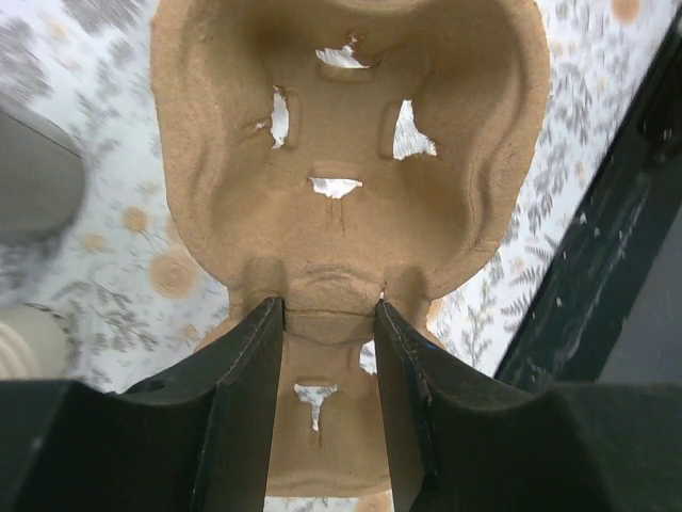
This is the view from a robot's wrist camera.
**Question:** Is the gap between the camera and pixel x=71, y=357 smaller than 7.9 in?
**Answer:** no

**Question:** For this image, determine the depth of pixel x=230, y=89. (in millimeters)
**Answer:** 119

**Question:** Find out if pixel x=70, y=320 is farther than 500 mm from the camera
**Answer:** no

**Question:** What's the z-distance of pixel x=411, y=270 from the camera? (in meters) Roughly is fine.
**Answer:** 0.14

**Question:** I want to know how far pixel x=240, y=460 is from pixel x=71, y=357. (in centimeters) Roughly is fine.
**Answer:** 33

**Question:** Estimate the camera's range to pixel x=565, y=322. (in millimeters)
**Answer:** 468

